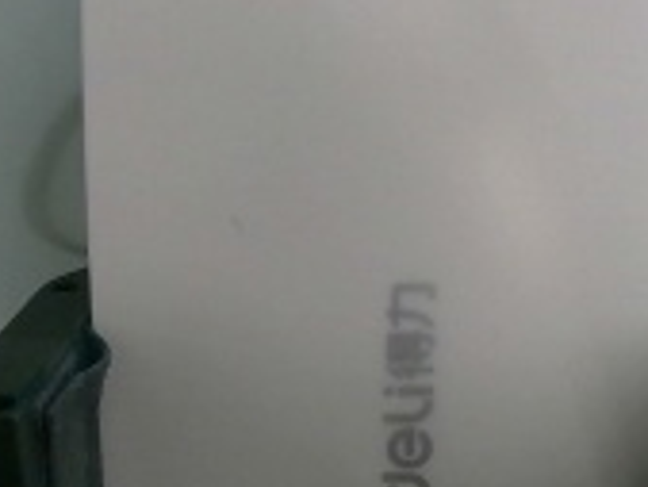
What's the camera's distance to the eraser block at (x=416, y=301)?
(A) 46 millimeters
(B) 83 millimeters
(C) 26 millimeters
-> B
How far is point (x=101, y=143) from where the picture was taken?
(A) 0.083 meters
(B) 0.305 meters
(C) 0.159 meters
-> A
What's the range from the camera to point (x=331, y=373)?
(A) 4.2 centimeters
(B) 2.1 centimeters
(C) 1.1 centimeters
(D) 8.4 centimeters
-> D
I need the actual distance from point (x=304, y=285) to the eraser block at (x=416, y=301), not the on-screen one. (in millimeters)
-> 11 millimeters
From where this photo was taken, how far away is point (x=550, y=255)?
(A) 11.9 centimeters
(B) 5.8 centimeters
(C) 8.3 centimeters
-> C
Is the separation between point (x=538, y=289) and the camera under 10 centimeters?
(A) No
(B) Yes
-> B
